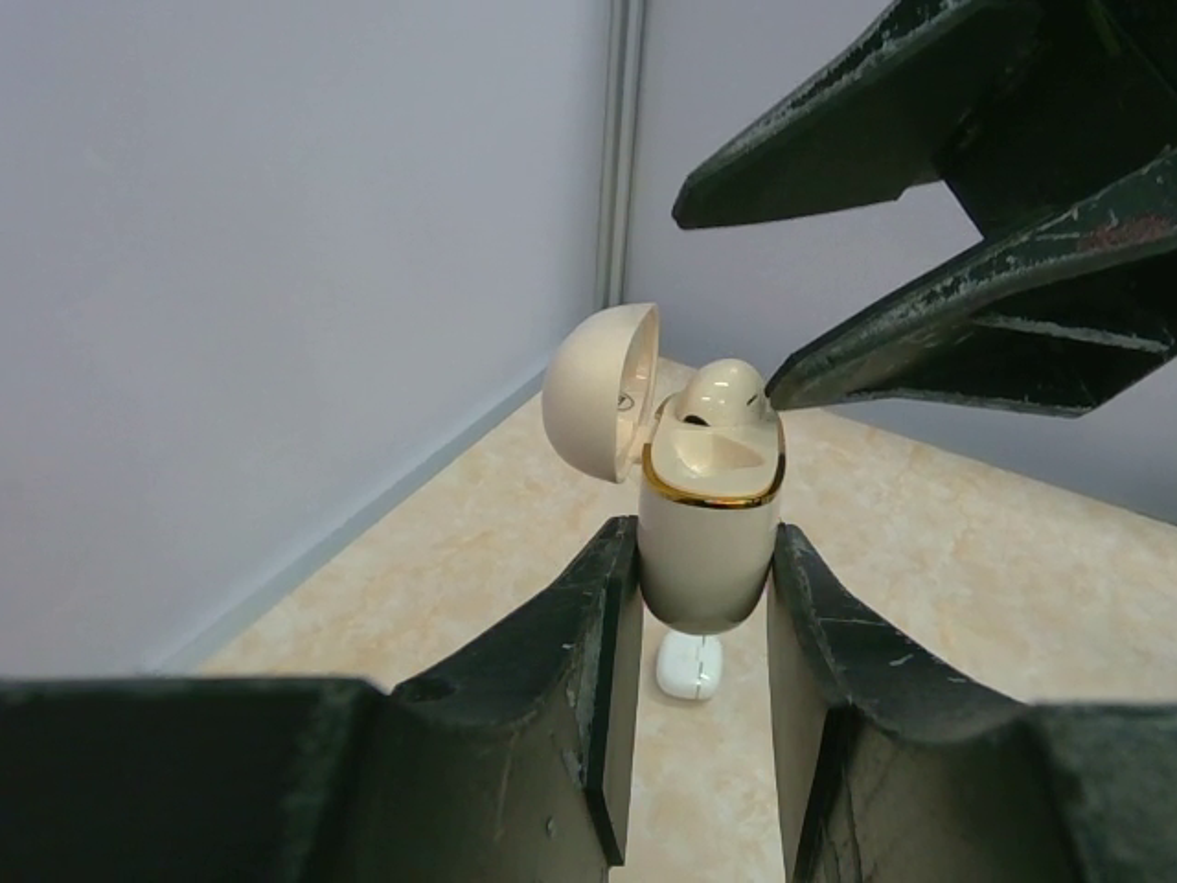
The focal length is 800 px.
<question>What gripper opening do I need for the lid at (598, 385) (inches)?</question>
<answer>Roughly 0.7 in.</answer>
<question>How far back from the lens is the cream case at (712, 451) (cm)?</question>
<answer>Depth: 12.3 cm.</answer>
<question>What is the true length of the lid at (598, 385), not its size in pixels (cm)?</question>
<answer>Roughly 2.6 cm at its longest.</answer>
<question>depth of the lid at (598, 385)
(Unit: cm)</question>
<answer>It's 11.6 cm away.</answer>
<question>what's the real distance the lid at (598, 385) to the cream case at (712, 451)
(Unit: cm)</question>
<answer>The distance is about 2.0 cm.</answer>
